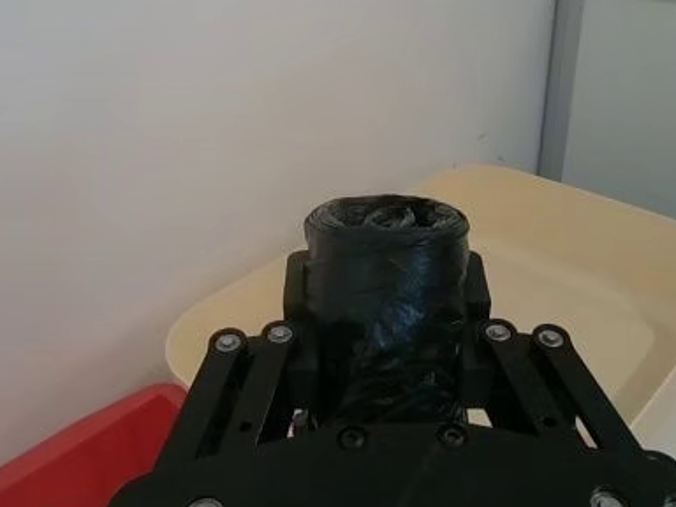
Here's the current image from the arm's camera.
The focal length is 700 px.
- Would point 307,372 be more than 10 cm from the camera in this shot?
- yes
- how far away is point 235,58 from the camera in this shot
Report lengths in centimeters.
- approx. 45.4 cm
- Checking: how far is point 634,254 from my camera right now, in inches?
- approx. 23.0 in
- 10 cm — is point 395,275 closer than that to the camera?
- no
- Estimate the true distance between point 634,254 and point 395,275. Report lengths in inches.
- approx. 19.7 in
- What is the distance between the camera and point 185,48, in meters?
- approx. 0.424 m
